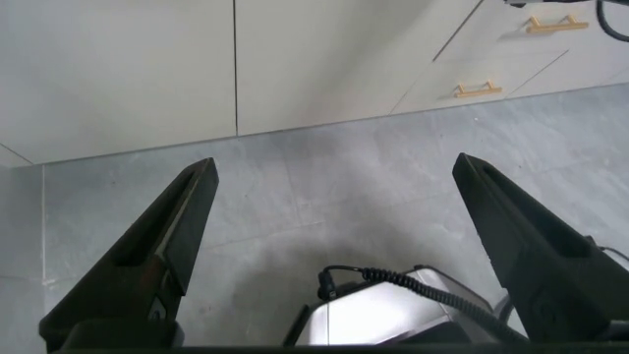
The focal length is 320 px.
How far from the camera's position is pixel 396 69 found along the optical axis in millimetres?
635

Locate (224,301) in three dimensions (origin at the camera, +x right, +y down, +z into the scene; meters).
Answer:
(-0.193, 0.267, 0.702)

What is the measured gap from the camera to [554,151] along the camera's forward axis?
3.461 ft

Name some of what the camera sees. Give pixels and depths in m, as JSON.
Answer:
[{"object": "floor", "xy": [325, 206], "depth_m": 0.819}]

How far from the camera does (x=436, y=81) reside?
0.73 m

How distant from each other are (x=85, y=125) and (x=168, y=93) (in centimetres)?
15.2

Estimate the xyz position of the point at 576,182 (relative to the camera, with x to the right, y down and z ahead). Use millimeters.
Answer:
(869, 9, 1038)

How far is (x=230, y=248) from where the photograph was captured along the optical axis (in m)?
0.74

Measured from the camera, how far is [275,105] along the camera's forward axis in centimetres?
63.6

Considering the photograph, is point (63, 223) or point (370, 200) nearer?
point (63, 223)

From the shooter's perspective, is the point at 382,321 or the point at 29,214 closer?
the point at 382,321

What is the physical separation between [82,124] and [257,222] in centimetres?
39.8

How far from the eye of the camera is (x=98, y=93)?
0.46 metres

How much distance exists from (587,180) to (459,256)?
1.937ft

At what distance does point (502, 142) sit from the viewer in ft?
3.33

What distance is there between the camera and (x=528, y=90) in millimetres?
944

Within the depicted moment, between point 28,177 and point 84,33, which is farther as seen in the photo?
point 28,177

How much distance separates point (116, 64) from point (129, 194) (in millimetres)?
382
